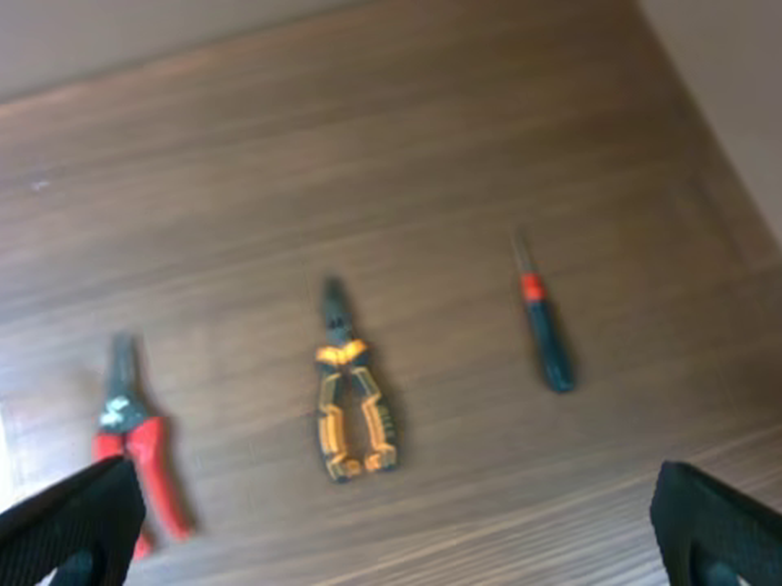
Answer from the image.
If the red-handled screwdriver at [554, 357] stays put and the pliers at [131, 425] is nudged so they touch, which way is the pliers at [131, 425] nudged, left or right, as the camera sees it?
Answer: Right.
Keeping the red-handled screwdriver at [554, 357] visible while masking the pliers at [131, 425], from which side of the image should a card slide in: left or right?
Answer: Left.
